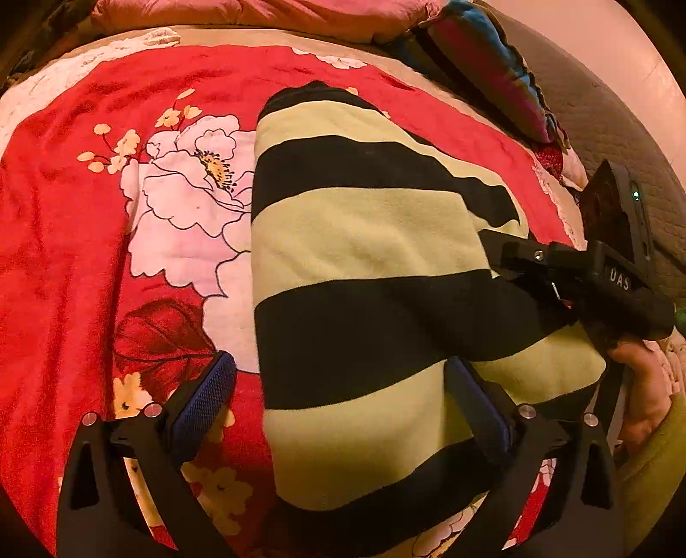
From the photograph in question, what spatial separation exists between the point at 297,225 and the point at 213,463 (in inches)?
4.40

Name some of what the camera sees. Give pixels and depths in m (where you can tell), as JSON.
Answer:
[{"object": "green-and-black striped garment", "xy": [368, 274], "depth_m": 0.097}, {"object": "red floral bedspread", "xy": [56, 223]}, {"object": "dark patterned cushion", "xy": [484, 69]}]

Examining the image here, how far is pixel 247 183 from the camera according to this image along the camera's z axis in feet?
0.502

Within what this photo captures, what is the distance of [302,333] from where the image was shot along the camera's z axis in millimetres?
88

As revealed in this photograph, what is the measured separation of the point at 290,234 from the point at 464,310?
0.077 meters

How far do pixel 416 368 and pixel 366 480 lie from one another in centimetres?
4.8

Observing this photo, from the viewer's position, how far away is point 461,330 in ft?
0.326

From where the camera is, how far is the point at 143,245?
4.39 inches

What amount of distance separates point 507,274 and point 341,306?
0.311 ft

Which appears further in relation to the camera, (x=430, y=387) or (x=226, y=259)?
(x=226, y=259)

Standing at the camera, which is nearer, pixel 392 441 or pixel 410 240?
pixel 392 441

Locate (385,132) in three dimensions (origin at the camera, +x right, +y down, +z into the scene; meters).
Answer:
(0.026, -0.087, 0.133)

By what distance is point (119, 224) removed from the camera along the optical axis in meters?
0.107

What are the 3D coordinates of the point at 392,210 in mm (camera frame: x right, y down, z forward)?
(22, -30, 106)

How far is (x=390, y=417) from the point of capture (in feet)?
0.272

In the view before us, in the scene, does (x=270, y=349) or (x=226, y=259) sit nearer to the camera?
(x=270, y=349)

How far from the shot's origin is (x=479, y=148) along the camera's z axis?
0.320 metres

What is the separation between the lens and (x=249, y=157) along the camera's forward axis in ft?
0.531
